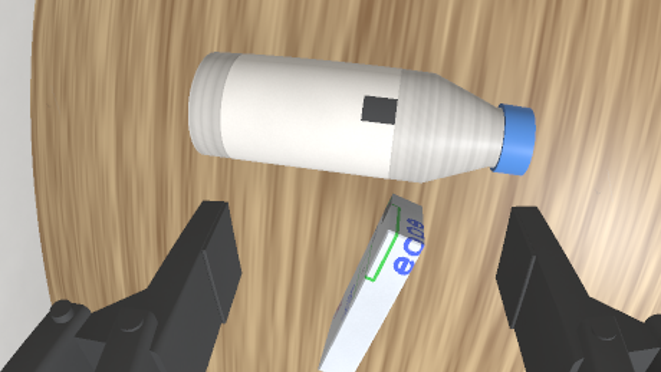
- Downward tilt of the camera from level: 71 deg
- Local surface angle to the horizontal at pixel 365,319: 0 deg
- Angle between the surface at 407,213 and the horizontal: 90 deg
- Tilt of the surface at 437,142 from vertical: 69 deg
